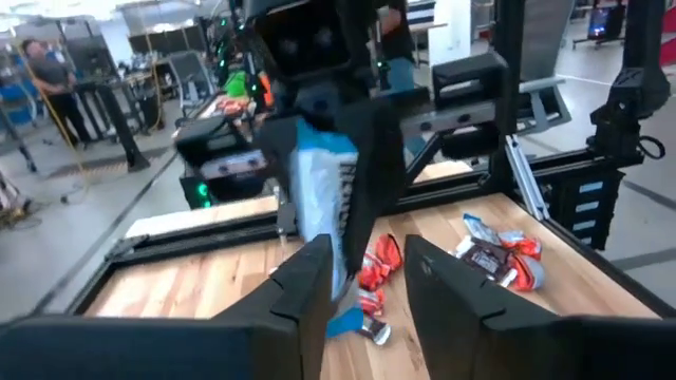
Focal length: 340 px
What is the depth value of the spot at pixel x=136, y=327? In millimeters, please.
34 millimeters.
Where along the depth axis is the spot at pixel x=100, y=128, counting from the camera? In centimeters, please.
466.7 centimeters.
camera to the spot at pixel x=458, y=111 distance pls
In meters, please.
0.178 meters.
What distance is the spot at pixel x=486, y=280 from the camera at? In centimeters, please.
7.4 centimeters.
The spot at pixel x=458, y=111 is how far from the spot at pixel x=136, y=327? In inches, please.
6.9 inches.
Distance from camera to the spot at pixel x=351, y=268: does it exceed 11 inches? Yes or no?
No.
